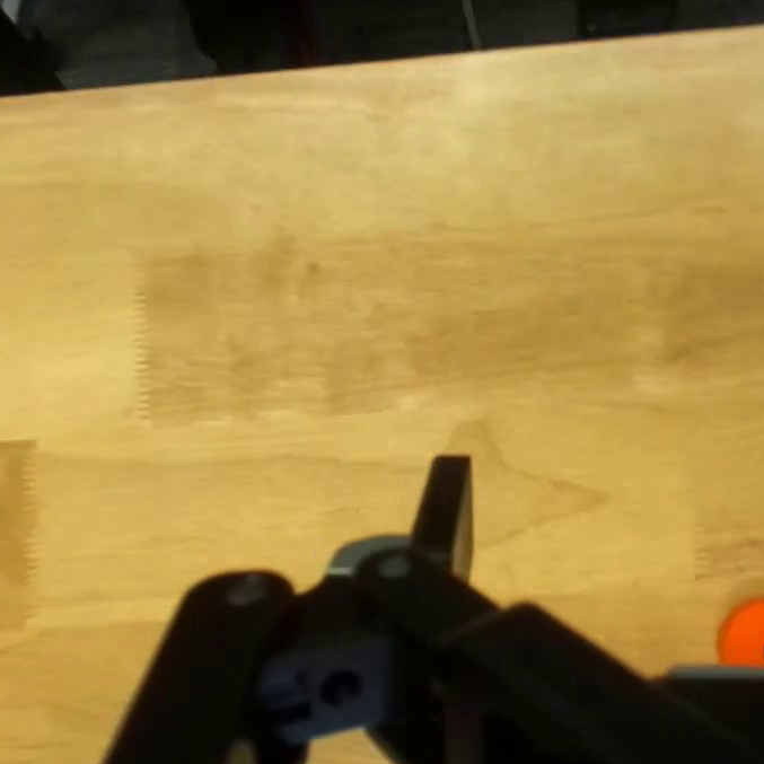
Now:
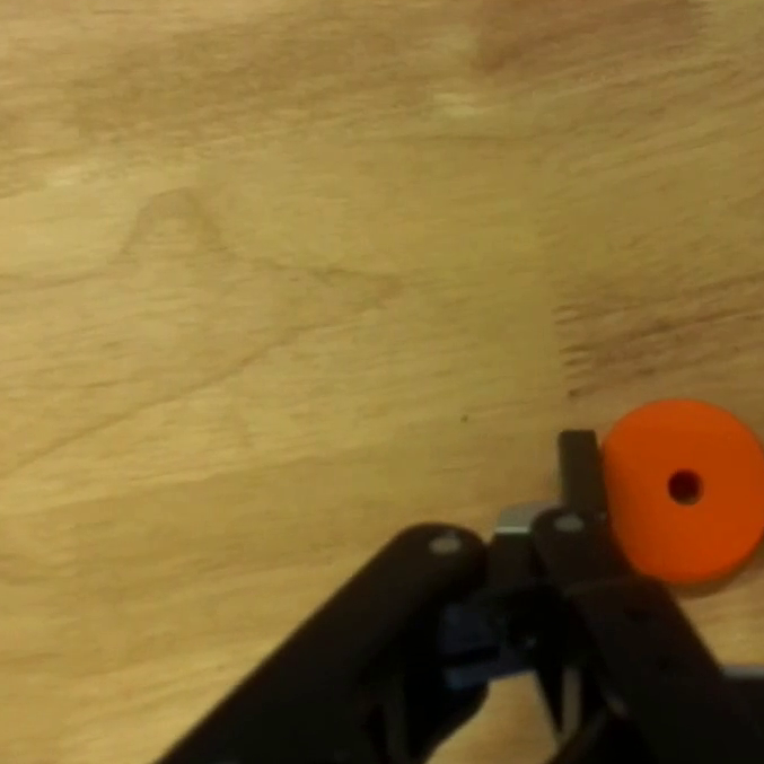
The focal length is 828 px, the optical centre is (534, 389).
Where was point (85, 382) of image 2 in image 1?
hidden
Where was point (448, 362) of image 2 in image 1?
[627, 550]
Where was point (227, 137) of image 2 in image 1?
[505, 388]
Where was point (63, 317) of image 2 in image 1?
[410, 494]
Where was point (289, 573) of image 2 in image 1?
hidden
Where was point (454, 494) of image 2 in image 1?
[624, 627]
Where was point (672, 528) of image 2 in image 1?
hidden
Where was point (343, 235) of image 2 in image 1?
[572, 462]
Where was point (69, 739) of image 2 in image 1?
hidden
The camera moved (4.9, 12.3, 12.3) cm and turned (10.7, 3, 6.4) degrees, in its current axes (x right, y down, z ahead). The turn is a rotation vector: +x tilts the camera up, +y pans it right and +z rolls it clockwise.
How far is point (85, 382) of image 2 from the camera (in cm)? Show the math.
In image 1: hidden, so can't triangulate
Estimated depth: about 18.3 cm
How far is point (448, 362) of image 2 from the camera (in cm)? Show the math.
In image 1: (627, 550)
Lens distortion: small
Corrected for the turn = (627, 550) rotated by (-10.7, -3, -6.4) degrees = (614, 707)
Disparity in y = 707 - 362 = 345 px
Pixels from centre = 707 - 389 = 318 px
Depth = (focal length * move down - pixels from centre * move ahead) / disparity = (828 * 12.3 - 318 * 12.3) / 345 = (10184.4 - 3911.4) / 345 = 6273 / 345 = 18.2 cm
